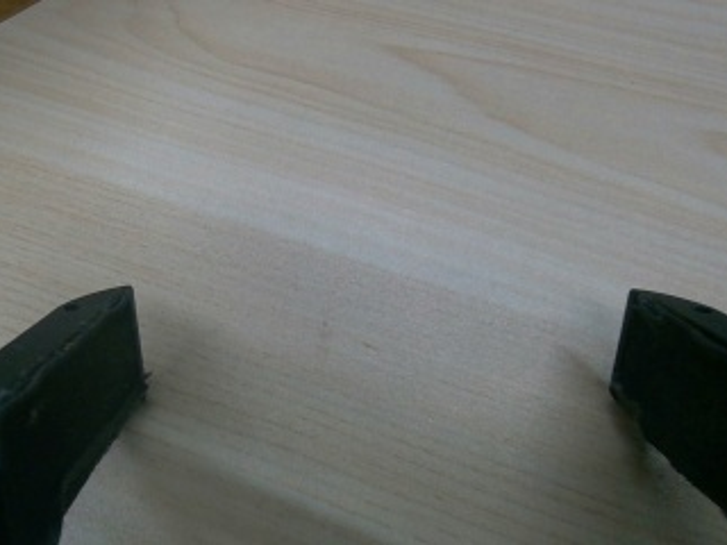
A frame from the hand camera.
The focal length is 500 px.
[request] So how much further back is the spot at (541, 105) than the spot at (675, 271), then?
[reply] 0.022m.
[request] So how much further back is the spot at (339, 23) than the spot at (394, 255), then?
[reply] 0.036m.
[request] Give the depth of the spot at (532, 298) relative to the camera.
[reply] 0.109m.
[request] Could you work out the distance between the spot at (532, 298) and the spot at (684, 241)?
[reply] 0.041m.
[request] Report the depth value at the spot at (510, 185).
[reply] 0.123m.
